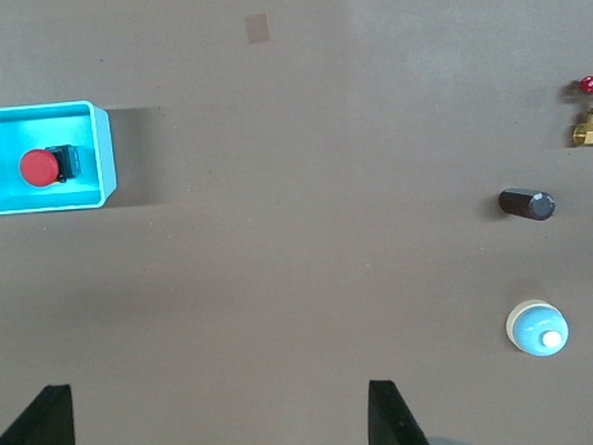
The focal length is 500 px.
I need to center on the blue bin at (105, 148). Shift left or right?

left

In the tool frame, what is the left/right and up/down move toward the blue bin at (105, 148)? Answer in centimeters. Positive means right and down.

(-15.1, -9.0)

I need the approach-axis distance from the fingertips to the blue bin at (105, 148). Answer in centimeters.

37.9

